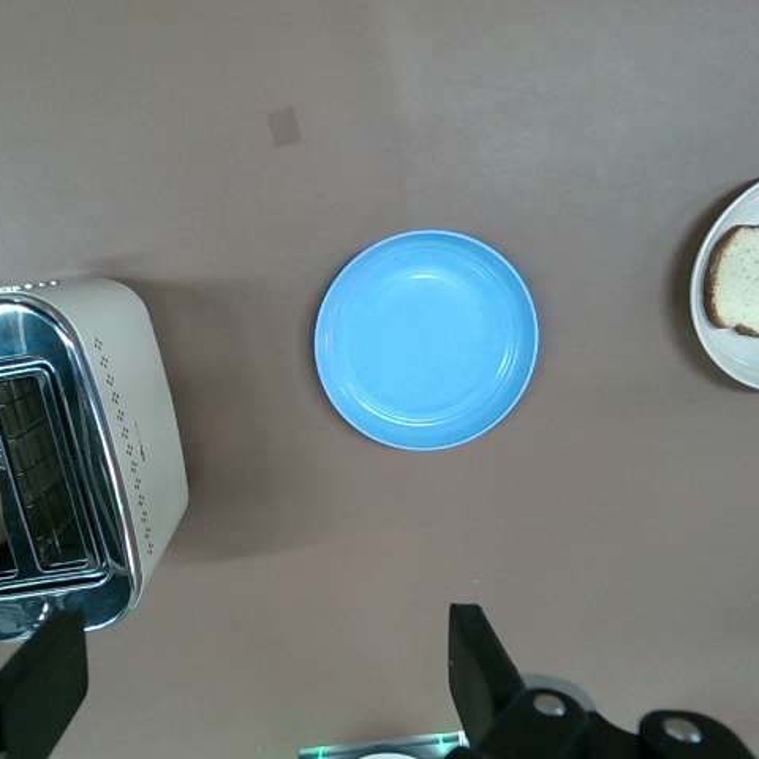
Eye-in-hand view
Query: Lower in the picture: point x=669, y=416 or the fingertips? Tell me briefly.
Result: In the picture, the fingertips appear lower than point x=669, y=416.
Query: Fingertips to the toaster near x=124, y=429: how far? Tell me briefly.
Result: The Euclidean distance from the gripper fingertips to the toaster near x=124, y=429 is 302 millimeters.
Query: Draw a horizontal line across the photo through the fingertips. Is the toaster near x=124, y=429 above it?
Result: Yes.
